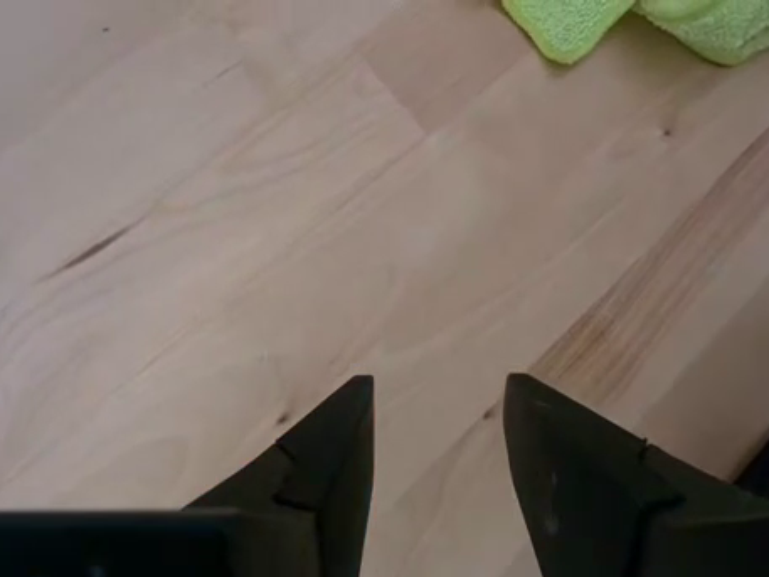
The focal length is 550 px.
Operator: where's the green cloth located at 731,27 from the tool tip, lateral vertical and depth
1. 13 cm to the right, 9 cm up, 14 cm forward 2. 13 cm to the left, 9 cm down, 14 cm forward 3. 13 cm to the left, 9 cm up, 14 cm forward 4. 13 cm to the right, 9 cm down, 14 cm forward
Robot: 1
